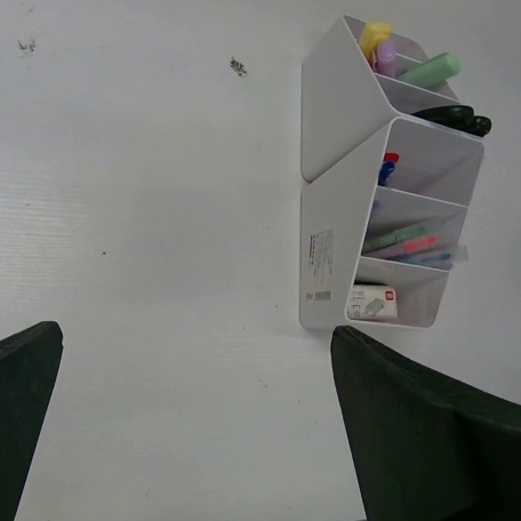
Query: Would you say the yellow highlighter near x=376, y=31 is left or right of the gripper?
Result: Right
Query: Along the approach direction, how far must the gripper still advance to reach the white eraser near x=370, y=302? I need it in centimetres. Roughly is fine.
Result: Approx. 15 cm
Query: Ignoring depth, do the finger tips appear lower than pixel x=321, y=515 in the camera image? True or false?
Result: False
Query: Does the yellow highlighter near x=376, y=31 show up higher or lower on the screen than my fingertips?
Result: Higher
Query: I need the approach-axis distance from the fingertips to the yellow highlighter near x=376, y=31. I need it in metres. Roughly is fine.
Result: Approx. 0.31 m
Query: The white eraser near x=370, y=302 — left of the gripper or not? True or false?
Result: False
